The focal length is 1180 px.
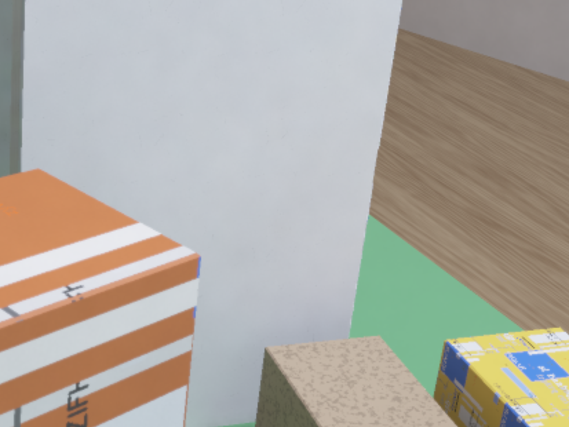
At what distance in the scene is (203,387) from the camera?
555mm

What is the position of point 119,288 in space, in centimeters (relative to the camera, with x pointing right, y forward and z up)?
(-4.0, 28.1, -1.8)

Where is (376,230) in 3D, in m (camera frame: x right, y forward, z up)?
(0.063, 0.801, -0.012)

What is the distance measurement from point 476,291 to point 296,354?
1.98 meters

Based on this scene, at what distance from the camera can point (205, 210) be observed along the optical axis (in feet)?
1.69

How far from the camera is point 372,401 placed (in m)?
0.50

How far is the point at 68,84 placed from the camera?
0.47 m

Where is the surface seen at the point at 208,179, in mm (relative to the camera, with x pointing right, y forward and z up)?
(-33, 509, 15)

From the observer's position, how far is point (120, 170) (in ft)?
1.61

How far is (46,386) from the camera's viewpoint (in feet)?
0.90

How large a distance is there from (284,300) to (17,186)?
244mm

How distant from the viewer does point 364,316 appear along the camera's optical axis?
0.69 metres

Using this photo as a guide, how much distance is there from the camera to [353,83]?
1.694 ft

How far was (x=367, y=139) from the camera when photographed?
0.53m
